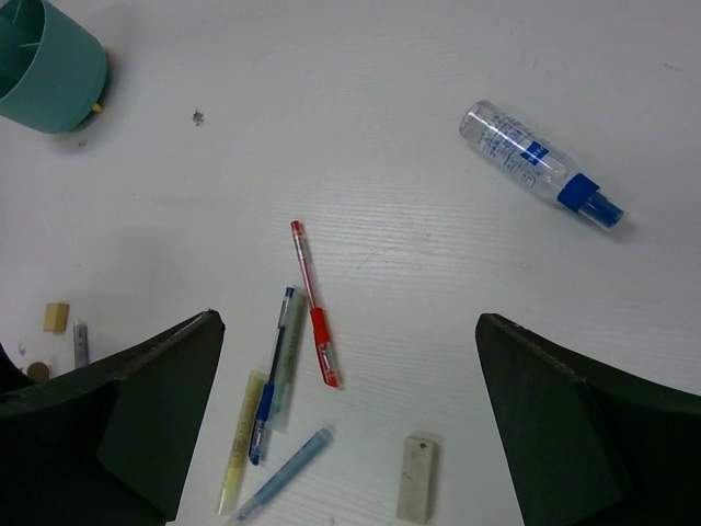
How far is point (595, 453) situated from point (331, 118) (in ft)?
1.230

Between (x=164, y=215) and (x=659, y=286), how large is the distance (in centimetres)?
44.8

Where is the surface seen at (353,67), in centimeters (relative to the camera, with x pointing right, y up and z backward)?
(0.6, 18.4, -40.8)

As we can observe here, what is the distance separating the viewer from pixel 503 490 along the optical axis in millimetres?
281

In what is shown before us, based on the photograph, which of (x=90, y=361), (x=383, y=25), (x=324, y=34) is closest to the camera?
(x=383, y=25)

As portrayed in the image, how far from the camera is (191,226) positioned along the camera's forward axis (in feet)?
1.470

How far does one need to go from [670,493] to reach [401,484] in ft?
0.879

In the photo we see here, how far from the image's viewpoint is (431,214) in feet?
1.130

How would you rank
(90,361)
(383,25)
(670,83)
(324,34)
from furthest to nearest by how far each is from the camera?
(90,361) > (324,34) > (383,25) > (670,83)

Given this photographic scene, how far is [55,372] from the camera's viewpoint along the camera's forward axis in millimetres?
485

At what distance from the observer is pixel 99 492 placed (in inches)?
3.15

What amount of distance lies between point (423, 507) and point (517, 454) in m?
0.212

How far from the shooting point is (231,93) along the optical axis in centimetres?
46.7

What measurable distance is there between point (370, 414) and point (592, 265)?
0.625 ft

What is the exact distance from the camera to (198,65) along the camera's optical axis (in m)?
0.500

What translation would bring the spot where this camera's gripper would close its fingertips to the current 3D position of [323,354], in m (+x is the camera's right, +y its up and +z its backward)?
(-0.019, -0.054, -0.199)

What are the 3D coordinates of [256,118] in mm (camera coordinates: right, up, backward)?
(-93, 147, -444)

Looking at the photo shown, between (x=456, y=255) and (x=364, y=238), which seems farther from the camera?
(x=364, y=238)

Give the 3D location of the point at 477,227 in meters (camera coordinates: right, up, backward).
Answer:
(0.099, 0.026, -0.327)

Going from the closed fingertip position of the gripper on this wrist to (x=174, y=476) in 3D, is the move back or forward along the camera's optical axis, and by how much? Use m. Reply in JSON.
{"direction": "back", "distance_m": 0.036}

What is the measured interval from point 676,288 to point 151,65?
1.928 feet

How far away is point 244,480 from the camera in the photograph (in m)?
0.359

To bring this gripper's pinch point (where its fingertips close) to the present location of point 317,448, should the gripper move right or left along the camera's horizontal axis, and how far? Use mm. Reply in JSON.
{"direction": "left", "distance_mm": 23}

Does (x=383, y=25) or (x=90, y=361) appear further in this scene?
(x=90, y=361)

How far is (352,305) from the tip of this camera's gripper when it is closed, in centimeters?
20.6

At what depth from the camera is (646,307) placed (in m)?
0.272

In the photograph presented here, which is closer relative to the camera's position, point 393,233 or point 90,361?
point 393,233
